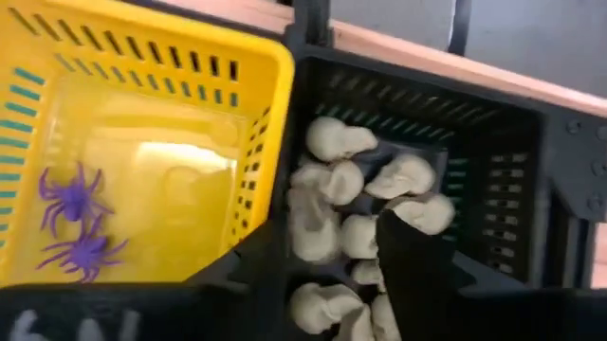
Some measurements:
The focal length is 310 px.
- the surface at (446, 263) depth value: 68 millimetres
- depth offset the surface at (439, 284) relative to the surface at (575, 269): -103 millimetres
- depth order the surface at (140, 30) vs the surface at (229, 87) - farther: The surface at (229, 87)
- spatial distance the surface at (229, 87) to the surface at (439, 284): 112 millimetres
